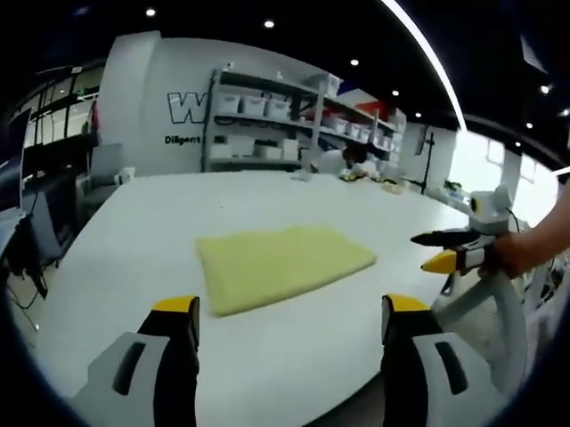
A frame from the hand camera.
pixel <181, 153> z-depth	226.4 cm
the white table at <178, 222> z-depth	45.4 cm
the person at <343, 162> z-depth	187.2 cm
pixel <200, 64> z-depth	185.6 cm
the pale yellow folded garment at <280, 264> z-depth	36.5 cm
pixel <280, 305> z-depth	26.9 cm
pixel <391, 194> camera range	126.4 cm
